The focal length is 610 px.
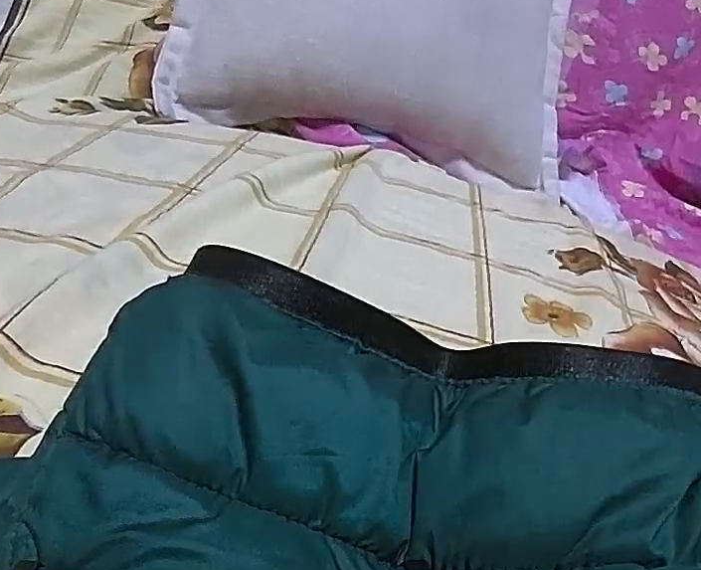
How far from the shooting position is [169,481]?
121 millimetres

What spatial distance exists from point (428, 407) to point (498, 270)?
248mm

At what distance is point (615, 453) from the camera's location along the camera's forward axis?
146 mm

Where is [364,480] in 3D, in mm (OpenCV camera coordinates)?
(4, 44, 134)

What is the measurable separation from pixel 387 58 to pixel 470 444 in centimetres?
47.0

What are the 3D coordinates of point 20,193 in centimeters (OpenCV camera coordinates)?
(-20.5, -6.7, 34.8)

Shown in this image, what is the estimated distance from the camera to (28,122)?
456 mm

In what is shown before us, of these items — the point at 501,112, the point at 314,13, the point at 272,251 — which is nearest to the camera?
the point at 272,251

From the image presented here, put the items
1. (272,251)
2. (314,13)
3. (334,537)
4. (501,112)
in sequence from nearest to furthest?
(334,537) → (272,251) → (314,13) → (501,112)

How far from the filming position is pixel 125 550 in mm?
106

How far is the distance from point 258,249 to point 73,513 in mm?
226

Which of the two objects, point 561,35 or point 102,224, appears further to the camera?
point 561,35

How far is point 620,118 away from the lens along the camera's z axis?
2.516 ft

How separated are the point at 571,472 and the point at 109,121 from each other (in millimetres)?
470

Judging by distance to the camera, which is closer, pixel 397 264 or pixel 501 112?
pixel 397 264

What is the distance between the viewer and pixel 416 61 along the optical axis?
0.549 metres

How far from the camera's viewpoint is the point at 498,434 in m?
0.145

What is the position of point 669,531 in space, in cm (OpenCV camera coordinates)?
(8.8, 5.8, 13.7)

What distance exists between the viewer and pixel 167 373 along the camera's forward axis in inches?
5.28

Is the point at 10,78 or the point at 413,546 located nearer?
the point at 413,546

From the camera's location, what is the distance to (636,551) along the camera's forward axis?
132 mm

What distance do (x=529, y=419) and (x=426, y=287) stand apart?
0.635ft

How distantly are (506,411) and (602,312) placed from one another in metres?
0.257
